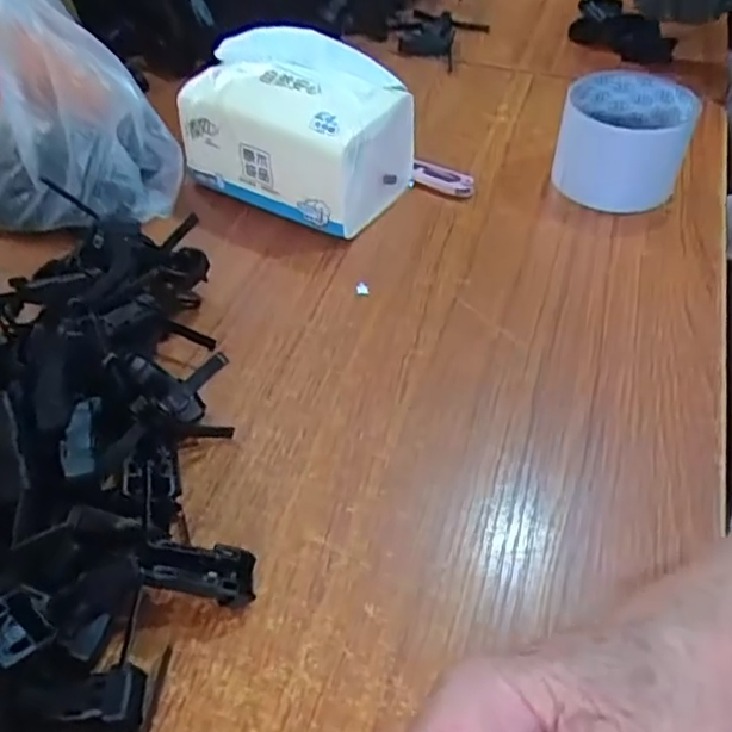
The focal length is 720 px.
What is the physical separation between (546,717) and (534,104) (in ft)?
1.67

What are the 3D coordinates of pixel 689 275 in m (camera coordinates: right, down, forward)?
(0.195, -0.054, 0.435)

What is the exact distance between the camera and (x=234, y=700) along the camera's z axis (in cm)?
27.4

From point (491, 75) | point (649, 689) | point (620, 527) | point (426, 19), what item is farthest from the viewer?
point (426, 19)

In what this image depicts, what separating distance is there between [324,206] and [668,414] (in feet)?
0.77

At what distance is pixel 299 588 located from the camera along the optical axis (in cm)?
30.5

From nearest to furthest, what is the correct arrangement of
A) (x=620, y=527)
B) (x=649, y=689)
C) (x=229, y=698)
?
1. (x=649, y=689)
2. (x=229, y=698)
3. (x=620, y=527)

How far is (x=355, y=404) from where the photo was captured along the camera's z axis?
0.38m

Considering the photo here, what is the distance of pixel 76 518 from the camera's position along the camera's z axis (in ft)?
0.96

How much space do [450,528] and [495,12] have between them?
57.9cm

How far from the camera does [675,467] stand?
1.148ft

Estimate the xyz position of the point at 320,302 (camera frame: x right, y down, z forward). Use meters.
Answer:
(-0.027, -0.038, 0.427)

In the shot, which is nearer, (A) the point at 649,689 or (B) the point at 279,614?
(A) the point at 649,689

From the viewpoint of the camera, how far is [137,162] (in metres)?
0.49

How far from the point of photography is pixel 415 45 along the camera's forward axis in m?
0.66

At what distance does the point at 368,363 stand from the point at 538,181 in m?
0.21

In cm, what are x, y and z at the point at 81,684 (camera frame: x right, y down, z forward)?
(-10.5, 11.8, 26.7)

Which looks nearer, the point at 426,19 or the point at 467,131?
the point at 467,131

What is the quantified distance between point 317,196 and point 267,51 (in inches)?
4.04

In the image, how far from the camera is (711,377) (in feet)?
1.26

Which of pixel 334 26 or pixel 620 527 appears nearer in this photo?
pixel 620 527

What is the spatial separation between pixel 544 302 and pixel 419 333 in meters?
0.08

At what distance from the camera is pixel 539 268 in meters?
0.46
